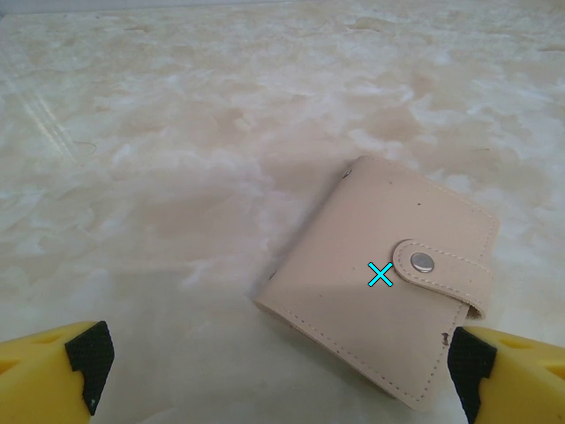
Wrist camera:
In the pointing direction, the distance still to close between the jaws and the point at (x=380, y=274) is 5.6 centimeters.
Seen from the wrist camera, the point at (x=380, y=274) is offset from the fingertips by 4.4 centimeters to the right.
